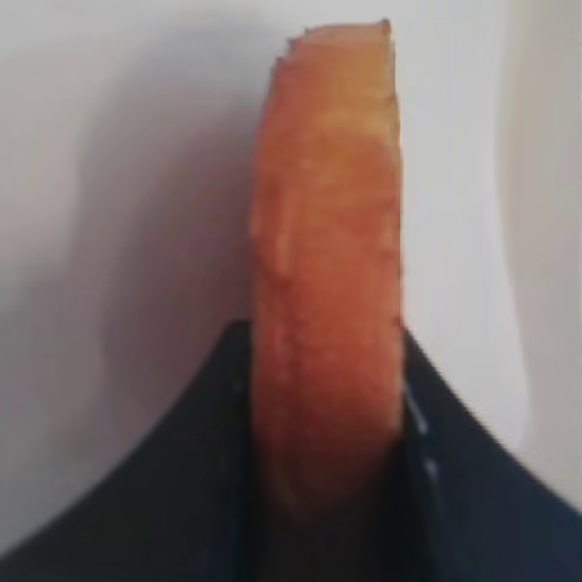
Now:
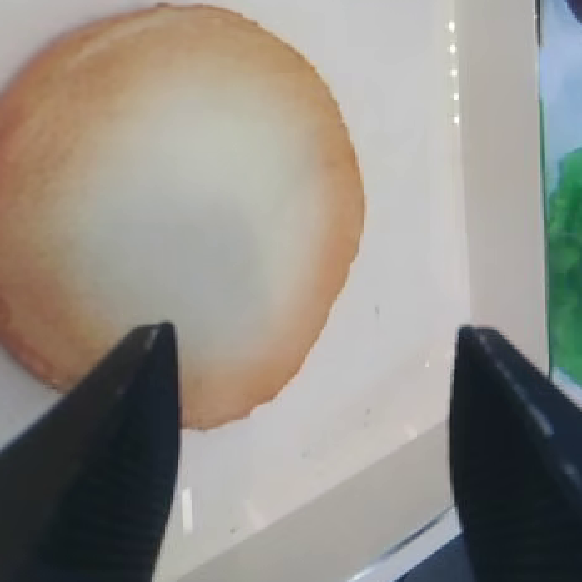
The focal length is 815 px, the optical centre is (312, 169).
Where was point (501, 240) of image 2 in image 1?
[533, 353]
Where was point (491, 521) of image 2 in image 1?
on the gripper
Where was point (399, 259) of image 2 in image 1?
hidden
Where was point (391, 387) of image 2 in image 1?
hidden
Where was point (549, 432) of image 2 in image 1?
on the gripper
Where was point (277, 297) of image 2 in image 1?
hidden
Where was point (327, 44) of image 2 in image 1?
hidden
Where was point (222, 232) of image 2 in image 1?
hidden
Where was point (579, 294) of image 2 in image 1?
out of view
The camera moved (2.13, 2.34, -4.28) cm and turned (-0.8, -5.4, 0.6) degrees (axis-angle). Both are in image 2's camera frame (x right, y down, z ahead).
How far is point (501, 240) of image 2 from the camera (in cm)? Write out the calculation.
In image 1: (533, 353)
Lens distortion: small
Corrected for the turn = (533, 353) rotated by (0.8, 5.4, -0.6) degrees = (619, 344)
Shift in x = 619 - 501 = 118 px
Pixels from centre = 619 - 312 = 307 px
Depth = (focal length * move right - pixels from centre * move ahead) / shift = (815 * 2.13 - 307 * (-4.28)) / 118 = (1735.95 - (-1313.96)) / 118 = 3049.91 / 118 = 25.8 cm
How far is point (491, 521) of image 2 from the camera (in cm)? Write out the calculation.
In image 1: it moves with the camera, so can't triangulate
Depth ~ 10.1 cm
